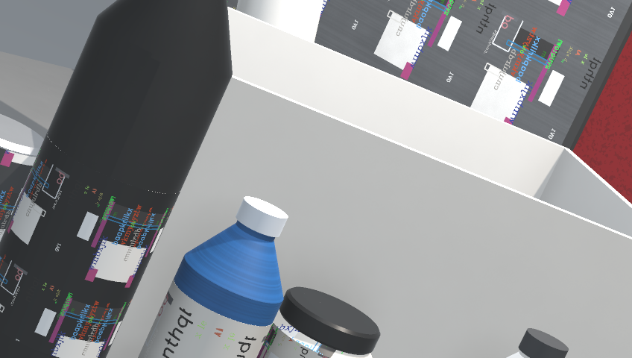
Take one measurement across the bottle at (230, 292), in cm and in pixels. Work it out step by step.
True span ~ 6.7 cm
Opposite edges: (178, 269), (277, 313)
Apparent span = sqrt((277 - 178)**2 + (313 - 269)**2) = 108 px
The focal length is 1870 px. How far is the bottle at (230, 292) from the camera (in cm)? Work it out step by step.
Depth = focal length * true span / apparent span = 1870 * 6.7 / 108 = 116.0 cm
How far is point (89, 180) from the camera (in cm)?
109.6
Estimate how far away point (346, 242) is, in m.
1.243
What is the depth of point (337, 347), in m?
1.172
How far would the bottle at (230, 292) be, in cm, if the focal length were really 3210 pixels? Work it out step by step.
Depth = focal length * true span / apparent span = 3210 * 6.7 / 108 = 199.1 cm
